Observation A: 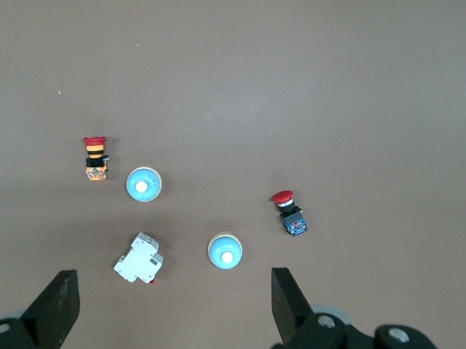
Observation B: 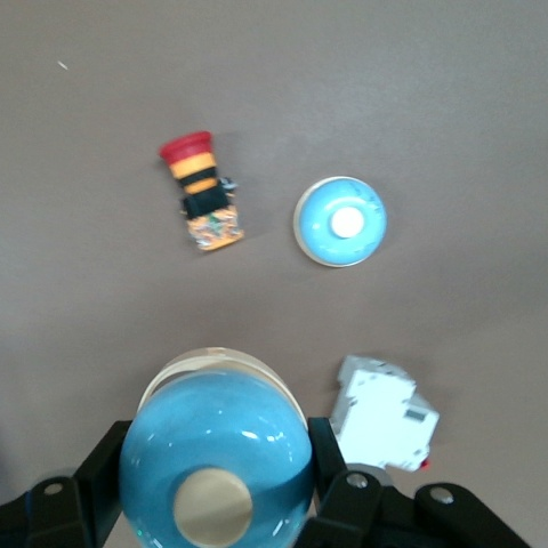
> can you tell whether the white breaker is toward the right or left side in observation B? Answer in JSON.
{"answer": "right"}
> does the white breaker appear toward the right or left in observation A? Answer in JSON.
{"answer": "left"}
